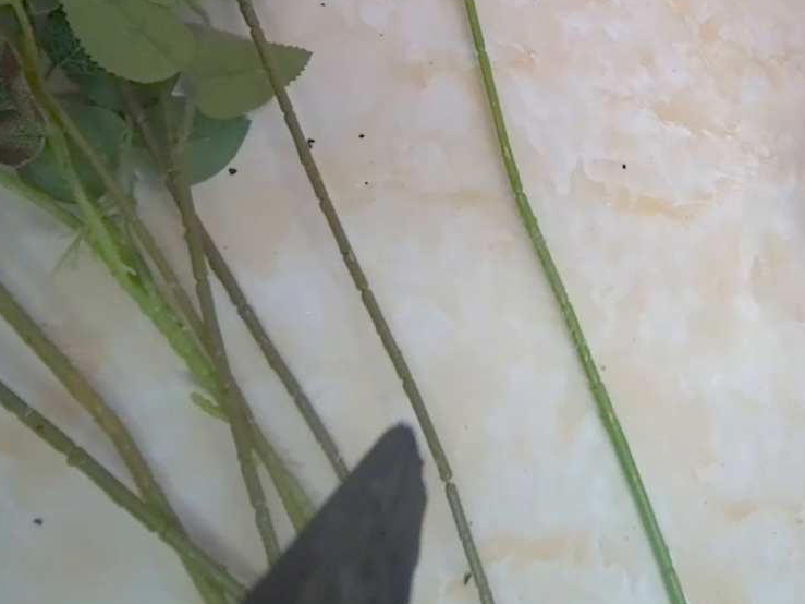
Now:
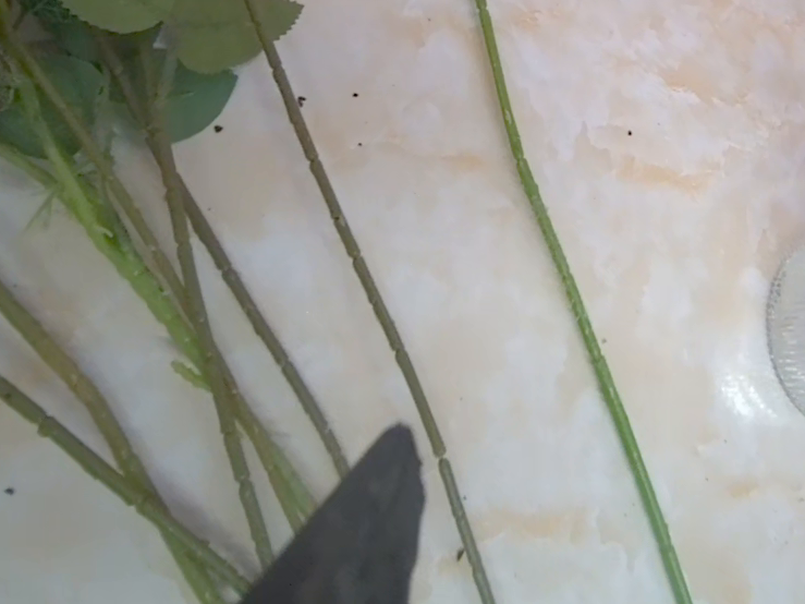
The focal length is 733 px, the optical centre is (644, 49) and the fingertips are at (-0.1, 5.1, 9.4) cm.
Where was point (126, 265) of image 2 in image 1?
[148, 302]
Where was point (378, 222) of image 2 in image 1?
[385, 257]
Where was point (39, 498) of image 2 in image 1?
[66, 529]
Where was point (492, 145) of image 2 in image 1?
[493, 181]
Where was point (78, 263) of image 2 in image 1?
[103, 301]
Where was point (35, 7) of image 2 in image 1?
[63, 60]
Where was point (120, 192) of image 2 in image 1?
[142, 232]
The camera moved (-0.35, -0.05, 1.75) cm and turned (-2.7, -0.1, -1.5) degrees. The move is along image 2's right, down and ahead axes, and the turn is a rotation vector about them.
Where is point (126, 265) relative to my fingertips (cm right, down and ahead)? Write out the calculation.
Match in image 1: (148, 302)
Lens distortion: small
Without the rotation = (148, 302) rotated by (2.7, 0.1, 1.5) degrees = (151, 251)
Parallax in x = 151 − 126 = 25 px
Pixels from centre = 151 − 644 = -493 px
Depth = (focal length × move right − pixels from centre × move ahead) ÷ parallax = (733 × (-0.35) − (-493) × 1.75) ÷ 25 = (-256.55 − (-862.75)) ÷ 25 = 606.2 ÷ 25 = 24.2 cm
Right of the camera ≈ -17.1 cm
Down from the camera ≈ 6.7 cm
Offset = (right, down, depth) − fingertips = (-17.1, 6.7, 24.2) − (-0.1, 5.1, 9.4) = (-17.0, 1.6, 14.8) cm
Between the fingers? no
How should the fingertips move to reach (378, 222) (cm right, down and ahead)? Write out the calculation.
Match in image 1: (385, 257)
Lens distortion: small
Without the rotation = (385, 257) rotated by (2.7, 0.1, 1.5) degrees = (385, 213)
Parallax in y = 213 − 222 = -9 px, too small to triangulate
Depth ≈ 28.9 cm
Right of the camera ≈ -10.5 cm
Down from the camera ≈ 6.4 cm
Offset = (right, down, depth) − fingertips = (-10.5, 6.4, 28.9) − (-0.1, 5.1, 9.4) = (-10.4, 1.3, 19.5) cm
Between the fingers? no
